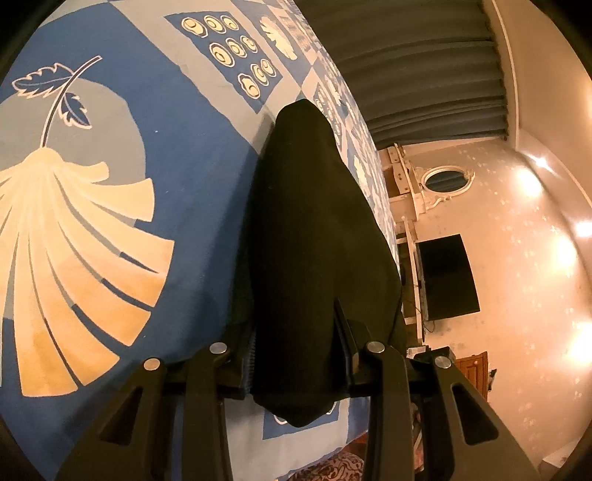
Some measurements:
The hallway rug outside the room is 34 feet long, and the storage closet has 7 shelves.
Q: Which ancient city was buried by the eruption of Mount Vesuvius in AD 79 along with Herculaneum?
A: Pompeii was buried by the eruption along with Herculaneum.
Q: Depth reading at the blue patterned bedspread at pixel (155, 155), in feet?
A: The blue patterned bedspread at pixel (155, 155) sits about 0.3 feet away.
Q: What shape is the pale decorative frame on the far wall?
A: Rounded, like an oval
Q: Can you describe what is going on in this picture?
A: A black gripper is around a dark, soft-looking item against a blue cloth with cream leaf and fan-like designs. The view is turned on its side, and behind it is a room with a dark screen, a framed oval object and a dark curtain-like covering.
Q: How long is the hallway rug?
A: The hallway rug is 34 feet long.
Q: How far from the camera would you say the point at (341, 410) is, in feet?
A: The depth is 0.7 feet.
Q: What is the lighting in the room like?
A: Warm, with bright spots on the wall
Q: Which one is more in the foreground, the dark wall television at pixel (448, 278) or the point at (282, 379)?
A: That's the point at (282, 379).
